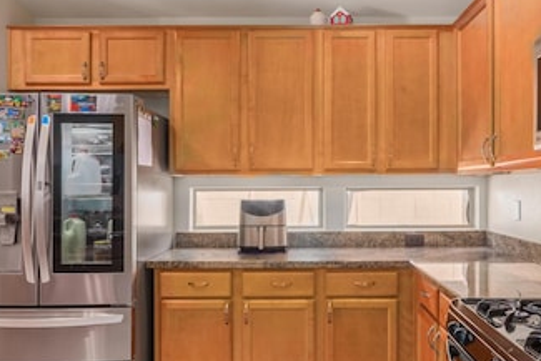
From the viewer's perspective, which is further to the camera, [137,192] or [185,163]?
[185,163]

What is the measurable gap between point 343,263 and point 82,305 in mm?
1407

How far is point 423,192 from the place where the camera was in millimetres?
3444

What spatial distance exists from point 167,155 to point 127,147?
23.3 inches

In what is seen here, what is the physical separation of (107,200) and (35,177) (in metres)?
0.37

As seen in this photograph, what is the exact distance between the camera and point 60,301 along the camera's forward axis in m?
2.51

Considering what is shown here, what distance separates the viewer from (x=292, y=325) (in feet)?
9.17

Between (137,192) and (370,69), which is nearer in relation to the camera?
(137,192)

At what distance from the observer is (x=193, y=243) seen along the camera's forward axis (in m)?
3.36

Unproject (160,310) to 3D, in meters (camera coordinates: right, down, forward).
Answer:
(-0.62, 0.73, 2.77)

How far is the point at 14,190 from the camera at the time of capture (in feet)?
8.10

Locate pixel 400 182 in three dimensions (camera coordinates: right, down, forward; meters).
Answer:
(0.88, 0.01, 3.43)

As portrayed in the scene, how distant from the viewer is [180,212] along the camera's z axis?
339cm

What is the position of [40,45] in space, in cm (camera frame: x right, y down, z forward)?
(-144, -85, 305)

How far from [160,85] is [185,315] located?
1.41 m

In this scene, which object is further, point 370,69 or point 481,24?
point 370,69

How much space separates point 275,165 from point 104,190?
3.50 ft

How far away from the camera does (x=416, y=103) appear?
3133 millimetres

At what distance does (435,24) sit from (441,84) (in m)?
0.48

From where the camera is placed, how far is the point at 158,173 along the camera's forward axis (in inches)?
117

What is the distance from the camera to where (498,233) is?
3203 mm
